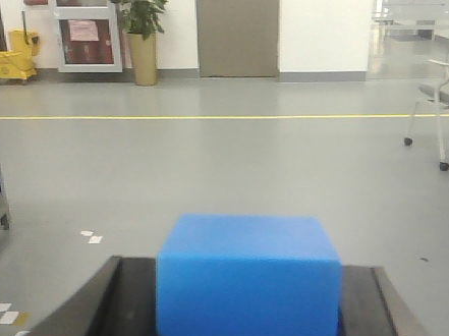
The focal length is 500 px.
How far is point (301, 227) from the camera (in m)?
0.105
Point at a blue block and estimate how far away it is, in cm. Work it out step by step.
Location: (249, 285)
Endpoints: (156, 317), (337, 321)
Apparent size = sqrt((337 - 156)^2 + (321 - 317)^2) = 181 px
True size: about 3.4 cm
Distance = focal length * true size / apparent size = 500 * 3.4 / 181 = 9.4 cm
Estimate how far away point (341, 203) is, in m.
2.507
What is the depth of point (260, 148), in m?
3.280
